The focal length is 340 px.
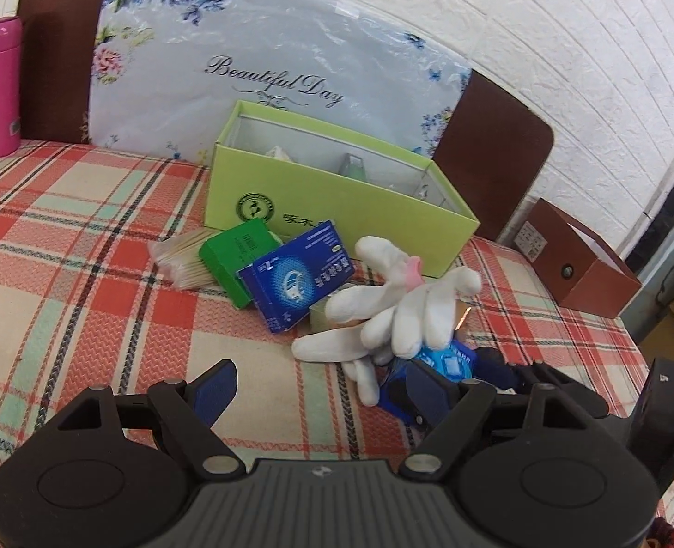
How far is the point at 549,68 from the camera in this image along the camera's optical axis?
1.311 ft

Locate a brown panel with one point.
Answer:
(492, 140)

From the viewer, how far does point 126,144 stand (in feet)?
1.241

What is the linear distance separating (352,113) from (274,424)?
371 millimetres

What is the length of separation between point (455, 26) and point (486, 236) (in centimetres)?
36.5

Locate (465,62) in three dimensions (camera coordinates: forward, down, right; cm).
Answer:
(38.9, -29.4, 18.2)

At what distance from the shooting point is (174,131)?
1.256 feet

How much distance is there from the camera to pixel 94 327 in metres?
0.196

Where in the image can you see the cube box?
(445, 365)

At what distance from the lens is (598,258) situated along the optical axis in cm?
42.5

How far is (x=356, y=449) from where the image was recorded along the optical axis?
20.9 centimetres

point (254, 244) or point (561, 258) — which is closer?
point (254, 244)

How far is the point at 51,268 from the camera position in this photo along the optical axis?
0.680ft

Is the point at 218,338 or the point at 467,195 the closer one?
the point at 218,338

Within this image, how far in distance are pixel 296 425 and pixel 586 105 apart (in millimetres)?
673

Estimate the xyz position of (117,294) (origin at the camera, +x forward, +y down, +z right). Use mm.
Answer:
(223, 15, -167)

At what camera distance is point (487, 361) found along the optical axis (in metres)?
0.240

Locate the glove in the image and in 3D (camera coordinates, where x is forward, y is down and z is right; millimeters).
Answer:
[400, 304], at (246, 22, 46)

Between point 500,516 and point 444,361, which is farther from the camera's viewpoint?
point 444,361

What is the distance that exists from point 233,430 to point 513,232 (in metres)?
0.612
